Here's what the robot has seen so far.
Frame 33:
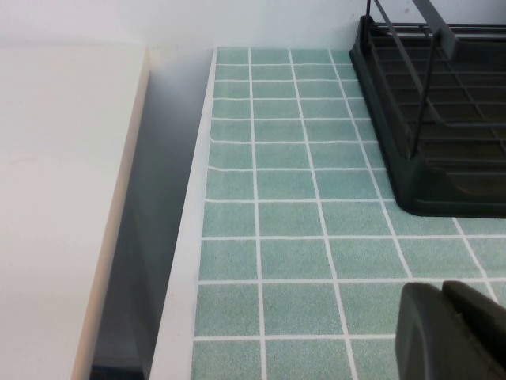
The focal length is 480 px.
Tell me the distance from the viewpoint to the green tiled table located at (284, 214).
37.9 centimeters
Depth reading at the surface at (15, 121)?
48.8 centimeters
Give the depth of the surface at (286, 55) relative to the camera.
60.8 centimeters
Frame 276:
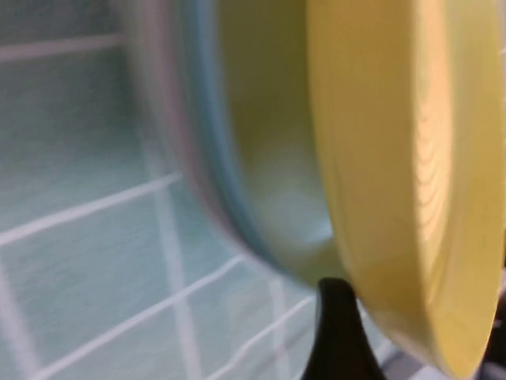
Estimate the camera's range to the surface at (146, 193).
13.4 centimeters
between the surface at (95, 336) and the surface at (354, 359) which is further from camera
The surface at (95, 336)
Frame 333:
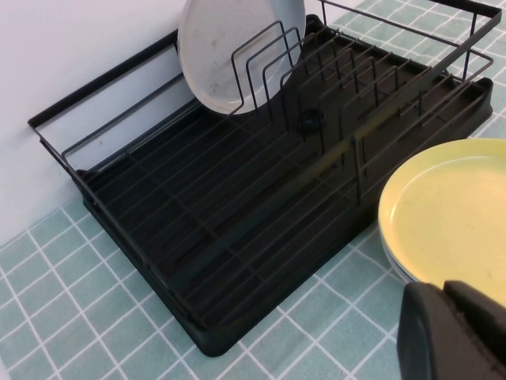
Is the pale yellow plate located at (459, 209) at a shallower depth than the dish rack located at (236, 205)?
Yes
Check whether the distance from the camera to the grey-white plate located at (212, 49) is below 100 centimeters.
Yes
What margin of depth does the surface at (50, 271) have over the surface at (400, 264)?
15.3 centimeters
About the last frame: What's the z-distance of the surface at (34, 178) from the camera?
60.1 centimeters
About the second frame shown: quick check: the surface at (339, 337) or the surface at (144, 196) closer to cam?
The surface at (339, 337)
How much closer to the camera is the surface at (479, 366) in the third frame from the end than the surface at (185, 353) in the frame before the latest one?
8.4 centimeters
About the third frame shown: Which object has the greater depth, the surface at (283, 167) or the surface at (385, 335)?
The surface at (283, 167)
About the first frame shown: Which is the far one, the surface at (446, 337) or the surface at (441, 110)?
The surface at (441, 110)
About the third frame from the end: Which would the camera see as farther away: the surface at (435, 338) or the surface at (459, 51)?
The surface at (459, 51)
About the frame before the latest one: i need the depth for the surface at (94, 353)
13.3 centimeters
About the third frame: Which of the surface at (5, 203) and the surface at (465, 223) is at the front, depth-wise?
The surface at (465, 223)
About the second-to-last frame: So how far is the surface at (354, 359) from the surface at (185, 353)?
9.5 centimeters
